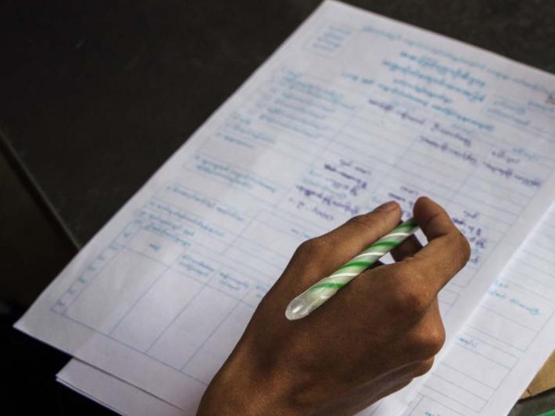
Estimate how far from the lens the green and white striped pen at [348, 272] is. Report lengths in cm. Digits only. 66.1
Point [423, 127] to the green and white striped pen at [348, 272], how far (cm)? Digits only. 22.0
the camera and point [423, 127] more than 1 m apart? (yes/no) No.
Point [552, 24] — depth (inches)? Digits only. 36.4
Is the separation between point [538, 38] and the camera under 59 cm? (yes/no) No.
